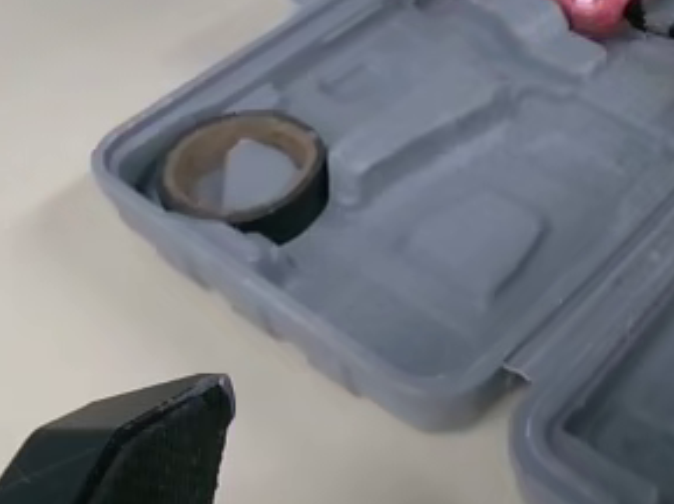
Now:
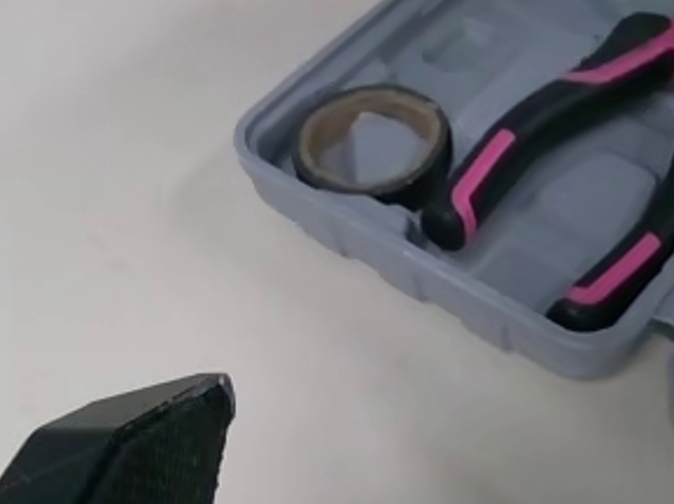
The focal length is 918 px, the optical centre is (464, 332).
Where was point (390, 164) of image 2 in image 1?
[259, 192]
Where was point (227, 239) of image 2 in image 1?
[79, 261]
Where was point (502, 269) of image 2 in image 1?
[359, 307]
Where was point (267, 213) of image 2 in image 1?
[126, 237]
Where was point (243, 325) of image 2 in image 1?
[77, 352]
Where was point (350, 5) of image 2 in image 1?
[257, 34]
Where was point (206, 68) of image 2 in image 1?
[95, 88]
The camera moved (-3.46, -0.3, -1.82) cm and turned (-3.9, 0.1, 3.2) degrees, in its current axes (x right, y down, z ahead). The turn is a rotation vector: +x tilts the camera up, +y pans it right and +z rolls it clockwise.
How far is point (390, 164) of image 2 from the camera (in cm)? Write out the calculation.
Match in image 1: (259, 192)
Lens distortion: small
With the camera's turn undone = (259, 192) rotated by (3.9, -0.1, -3.2) degrees = (245, 139)
Shift in x = 245 − 390 = -145 px
Pixels from centre = 245 − 464 = -219 px
Depth = (focal length × move right − pixels from centre × move ahead) / shift = (918 × (-3.46) − (-219) × (-1.82)) / (-145) = (-3176.28 − 398.58) / (-145) = -3574.86 / (-145) = 24.7 cm
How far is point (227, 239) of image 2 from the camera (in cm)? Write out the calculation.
Match in image 1: (79, 261)
Lens distortion: small
With the camera's turn undone = (79, 261) rotated by (3.9, -0.1, -3.2) degrees = (69, 220)
Shift in x = 69 − 227 = -158 px
Pixels from centre = 69 − 464 = -395 px
Depth = (focal length × move right − pixels from centre × move ahead) / shift = (918 × (-3.46) − (-395) × (-1.82)) / (-158) = (-3176.28 − 718.9) / (-158) = -3895.18 / (-158) = 24.7 cm
